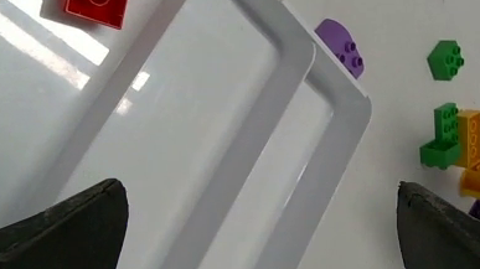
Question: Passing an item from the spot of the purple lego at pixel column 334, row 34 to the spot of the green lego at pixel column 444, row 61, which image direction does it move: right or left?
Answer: Right.

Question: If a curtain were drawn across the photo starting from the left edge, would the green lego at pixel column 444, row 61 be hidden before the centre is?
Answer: No.

